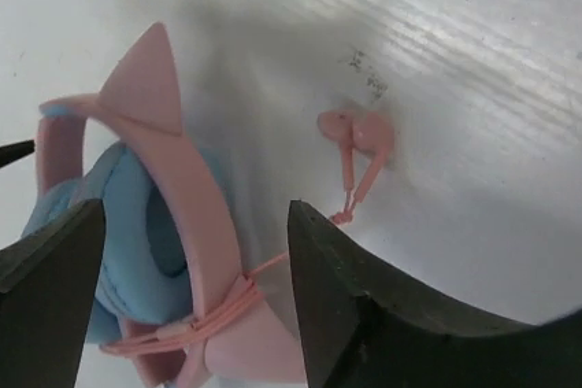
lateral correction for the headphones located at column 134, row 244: Left.
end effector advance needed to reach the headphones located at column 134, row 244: 1.3 inches.
